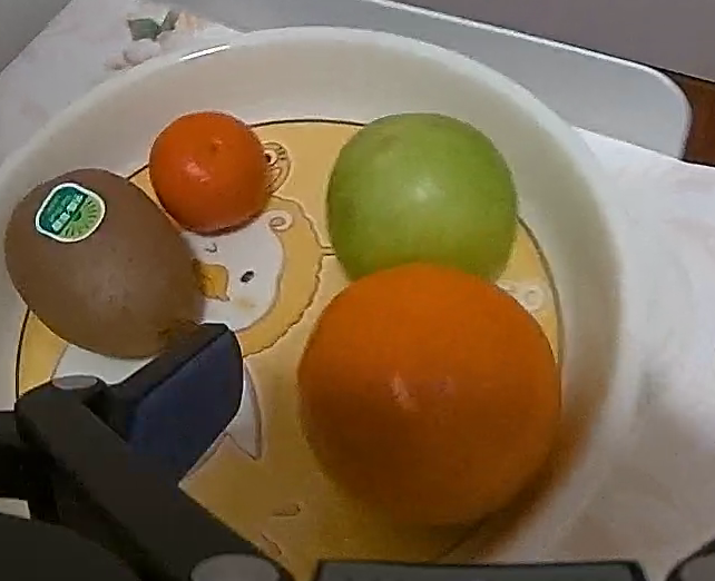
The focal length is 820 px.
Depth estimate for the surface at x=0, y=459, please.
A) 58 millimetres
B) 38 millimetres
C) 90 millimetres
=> C)
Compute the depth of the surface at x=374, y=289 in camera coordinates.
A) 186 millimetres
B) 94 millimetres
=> A)
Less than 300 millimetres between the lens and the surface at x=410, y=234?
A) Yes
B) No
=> A)
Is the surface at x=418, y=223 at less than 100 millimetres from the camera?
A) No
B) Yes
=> A)
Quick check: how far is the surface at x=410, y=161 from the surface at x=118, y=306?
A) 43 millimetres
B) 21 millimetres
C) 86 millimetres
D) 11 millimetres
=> C)
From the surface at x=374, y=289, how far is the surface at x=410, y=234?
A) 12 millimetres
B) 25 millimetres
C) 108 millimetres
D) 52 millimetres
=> B)
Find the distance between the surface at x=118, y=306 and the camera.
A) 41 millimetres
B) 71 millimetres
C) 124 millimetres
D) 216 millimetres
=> D)
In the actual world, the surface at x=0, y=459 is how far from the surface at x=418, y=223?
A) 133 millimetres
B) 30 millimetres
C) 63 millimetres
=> A)
